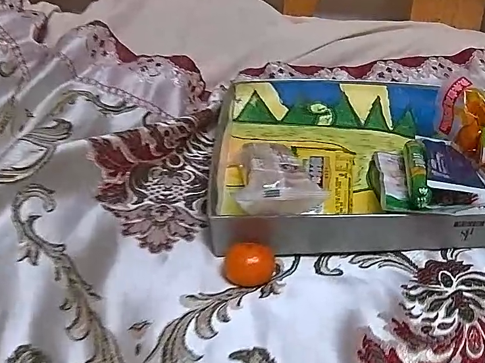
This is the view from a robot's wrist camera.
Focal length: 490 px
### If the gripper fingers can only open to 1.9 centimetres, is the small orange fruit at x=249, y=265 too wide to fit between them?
yes

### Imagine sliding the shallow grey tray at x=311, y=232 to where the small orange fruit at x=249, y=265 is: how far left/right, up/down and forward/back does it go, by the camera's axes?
left: 4.1 centimetres / down: 2.2 centimetres / back: 1.6 centimetres

